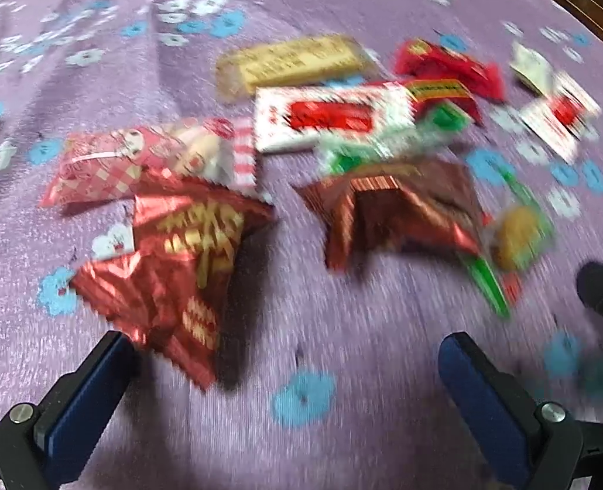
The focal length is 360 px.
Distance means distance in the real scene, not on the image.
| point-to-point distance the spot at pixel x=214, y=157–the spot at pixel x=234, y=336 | 6.9 cm |
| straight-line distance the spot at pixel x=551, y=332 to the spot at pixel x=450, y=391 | 5.4 cm |
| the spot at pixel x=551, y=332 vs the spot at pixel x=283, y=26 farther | the spot at pixel x=283, y=26 |
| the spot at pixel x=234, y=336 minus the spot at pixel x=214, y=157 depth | -2.1 cm |
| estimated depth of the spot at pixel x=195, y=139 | 13.4 cm |
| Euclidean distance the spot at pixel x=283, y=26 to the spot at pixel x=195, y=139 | 11.9 cm |
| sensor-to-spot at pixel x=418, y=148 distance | 13.9 cm |
